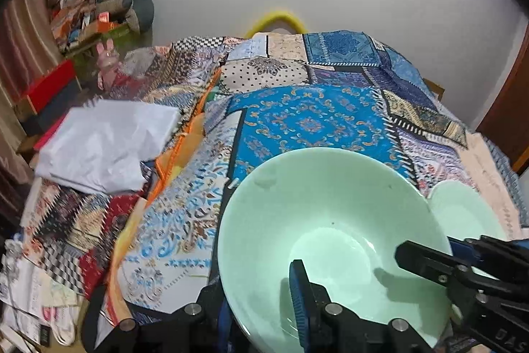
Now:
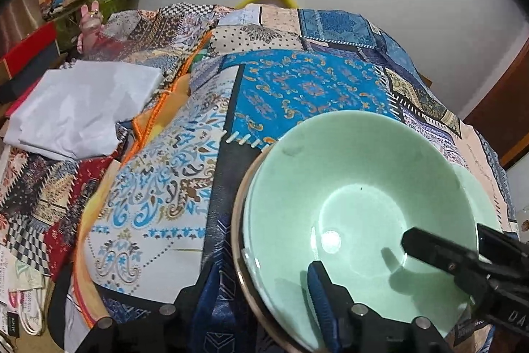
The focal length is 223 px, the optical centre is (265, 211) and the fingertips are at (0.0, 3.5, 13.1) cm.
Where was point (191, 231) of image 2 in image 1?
[200, 262]
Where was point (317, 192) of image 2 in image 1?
[291, 225]
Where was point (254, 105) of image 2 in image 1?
[253, 150]
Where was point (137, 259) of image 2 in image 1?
[160, 283]
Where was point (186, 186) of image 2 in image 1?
[197, 226]
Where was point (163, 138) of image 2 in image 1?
[179, 183]
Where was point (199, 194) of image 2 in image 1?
[206, 232]
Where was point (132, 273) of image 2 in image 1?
[156, 293]
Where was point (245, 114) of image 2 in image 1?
[244, 161]
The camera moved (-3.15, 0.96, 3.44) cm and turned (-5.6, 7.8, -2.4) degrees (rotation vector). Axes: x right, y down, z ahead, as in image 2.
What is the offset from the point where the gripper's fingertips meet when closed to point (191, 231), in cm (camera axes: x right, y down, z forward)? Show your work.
Match in image 1: (200, 262)
Lens distortion: small
Without the rotation = (200, 262) rotated by (5.6, -7.8, 2.4) degrees = (165, 238)
Shift in x = 165 - 191 = -26 px
Pixels from centre = 165 - 265 = -100 px
Depth = (focal length · move right - pixels from centre · move ahead) / shift = (223 · (-3.15) - (-100) · 3.44) / (-26) = (-702.45 - (-344)) / (-26) = -358.45 / (-26) = 13.8 cm
Right of the camera = (x - centre x) · depth / focal length = (191 - 265) · 13.8 / 223 = -4.6 cm
Down from the camera = (y - centre y) · depth / focal length = (231 - 211) · 13.8 / 223 = 1.2 cm
Offset = (right, down, depth) - fingertips = (-4.6, 1.2, 13.8) - (0.0, 3.5, 13.1) = (-4.6, -2.3, 0.7) cm
Between the fingers? no
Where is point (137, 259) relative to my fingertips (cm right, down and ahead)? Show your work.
Match in image 1: (160, 283)
Lens distortion: significant, but it mostly cancels in the depth
Without the rotation = (160, 283) rotated by (5.6, -7.8, 2.4) degrees = (121, 259)
Shift in x = 121 - 137 = -16 px
Pixels from centre = 121 - 265 = -144 px
Depth = (focal length · move right - pixels from centre · move ahead) / shift = (223 · (-3.15) - (-144) · 3.44) / (-16) = (-702.45 - (-495.36)) / (-16) = -207.09 / (-16) = 12.9 cm
Right of the camera ≈ -8.5 cm
Down from the camera ≈ 3.2 cm
Offset = (right, down, depth) - fingertips = (-8.5, 3.2, 12.9) - (0.0, 3.5, 13.1) = (-8.5, -0.3, -0.2) cm
Between the fingers? no
